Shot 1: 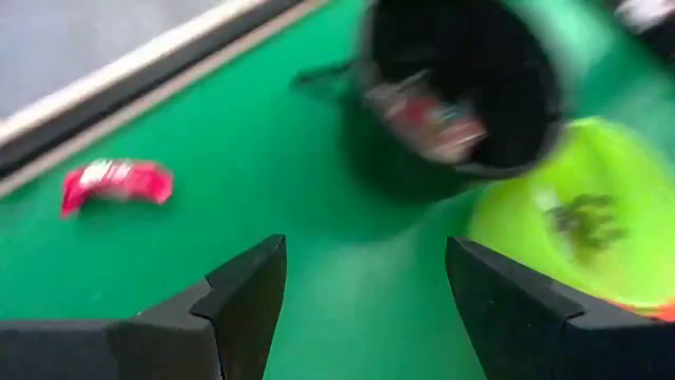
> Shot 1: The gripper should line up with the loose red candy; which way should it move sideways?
Left.
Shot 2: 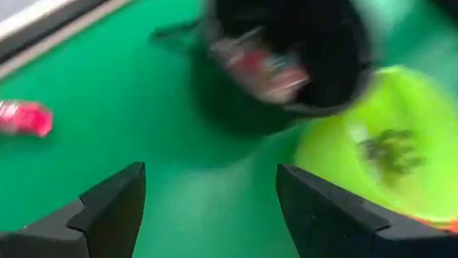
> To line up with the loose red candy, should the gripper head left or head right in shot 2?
Left.
